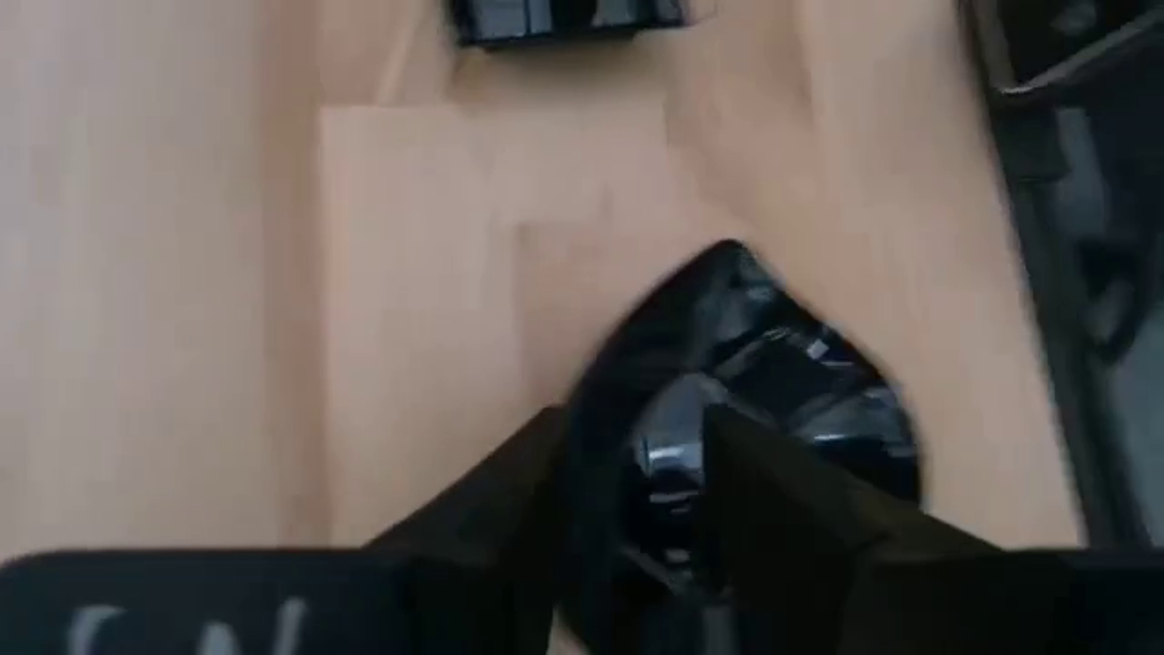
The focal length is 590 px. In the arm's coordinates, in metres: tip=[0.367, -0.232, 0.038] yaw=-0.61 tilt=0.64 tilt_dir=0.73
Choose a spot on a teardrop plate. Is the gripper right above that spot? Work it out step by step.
Teardrop plate: pixel (799, 364)
Spot straight below the gripper: (627, 441)
Gap right in the image ≈ 0.037 m
Gap up in the image ≈ 0.016 m
Image right, in the arm's axes = (cos(yaw), sin(yaw)) = (cos(-0.61), sin(-0.61)) = (0.820, -0.573)
Image up, in the arm's axes = (-sin(yaw), cos(yaw)) = (0.573, 0.820)
Move = gap right * image right + gap up * image up = 0.037 * (0.820, -0.573) + 0.016 * (0.573, 0.820) = (0.040, -0.008) m
Target = tip + move = (0.367, -0.232) + (0.040, -0.008) = (0.407, -0.240) m
Length of the move = sqrt(0.040^2 + (-0.008)^2) = 0.041 m
Lined up (within 0.02 m)? 0.041 >= 0.02, so no
